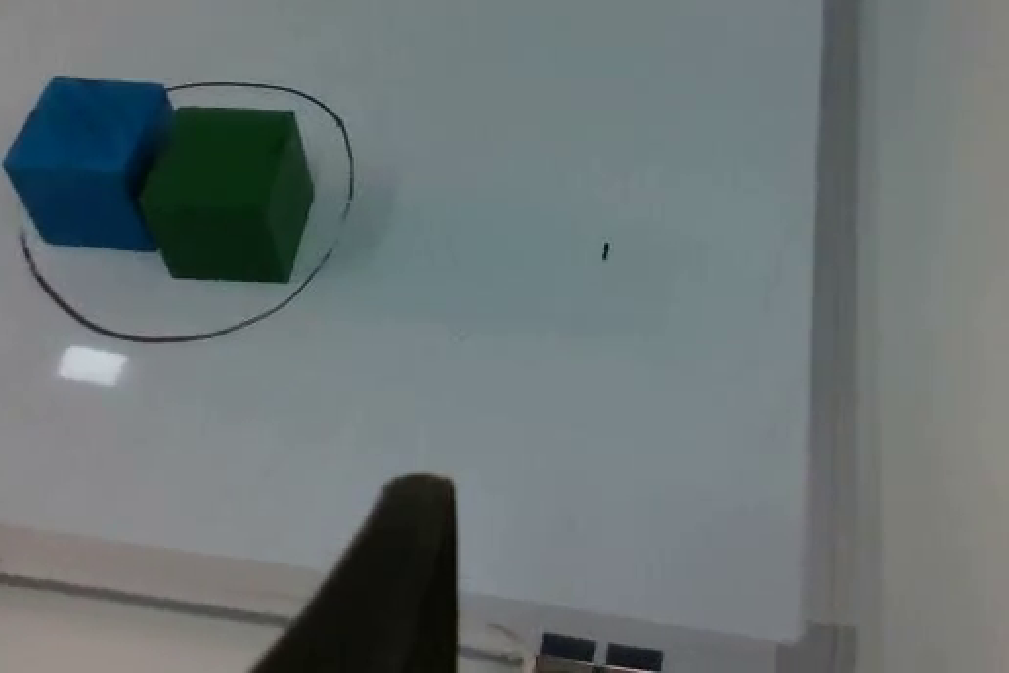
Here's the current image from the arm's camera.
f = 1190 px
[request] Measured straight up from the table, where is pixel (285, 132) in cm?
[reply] 5.4
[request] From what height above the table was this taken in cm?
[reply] 37.7
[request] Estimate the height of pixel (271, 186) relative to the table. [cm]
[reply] 5.3
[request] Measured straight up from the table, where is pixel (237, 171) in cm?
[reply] 5.4
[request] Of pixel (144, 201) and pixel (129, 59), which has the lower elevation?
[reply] pixel (129, 59)
